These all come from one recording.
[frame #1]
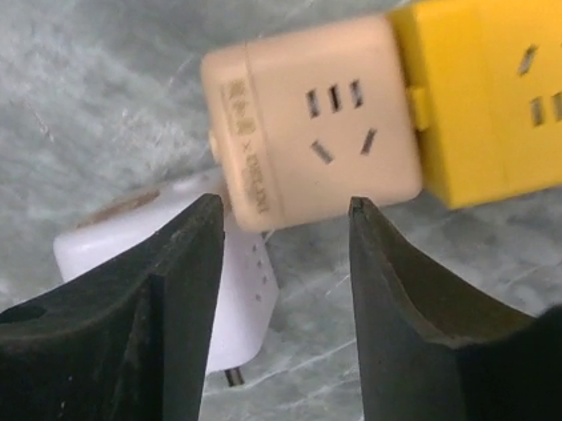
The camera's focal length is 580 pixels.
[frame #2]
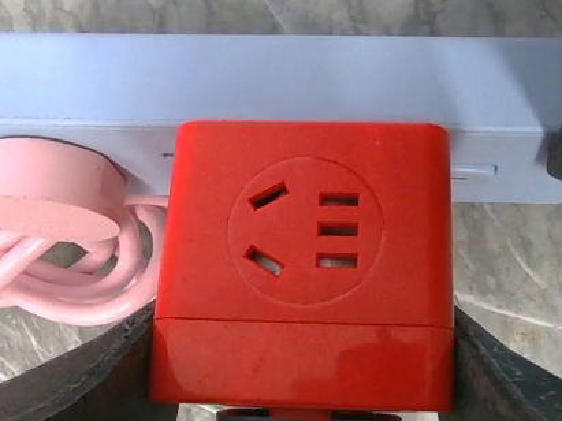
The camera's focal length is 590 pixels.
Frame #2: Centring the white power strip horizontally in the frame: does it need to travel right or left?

right

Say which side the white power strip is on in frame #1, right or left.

left

